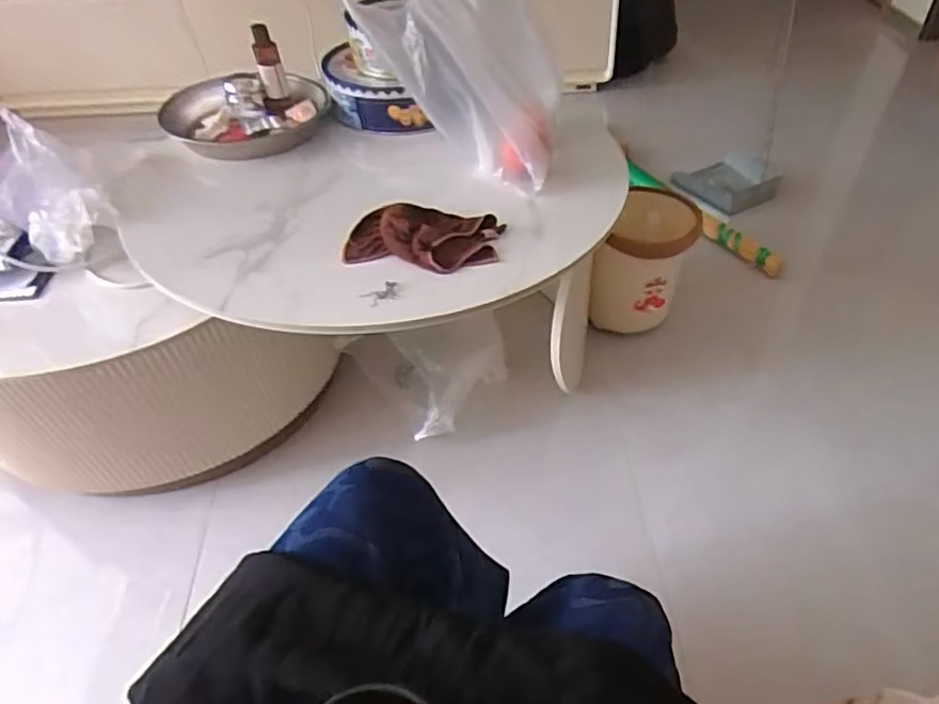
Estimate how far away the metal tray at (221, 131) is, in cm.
106.4
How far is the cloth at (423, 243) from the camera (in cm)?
86.7
